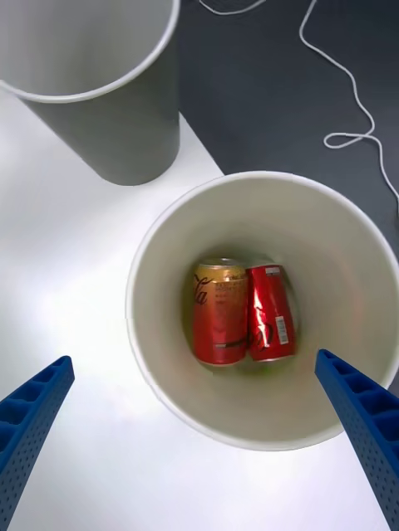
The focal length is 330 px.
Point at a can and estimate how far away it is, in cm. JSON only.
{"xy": [220, 294], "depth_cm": 36.8}
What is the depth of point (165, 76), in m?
0.337
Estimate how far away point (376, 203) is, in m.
0.509
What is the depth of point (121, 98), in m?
0.311
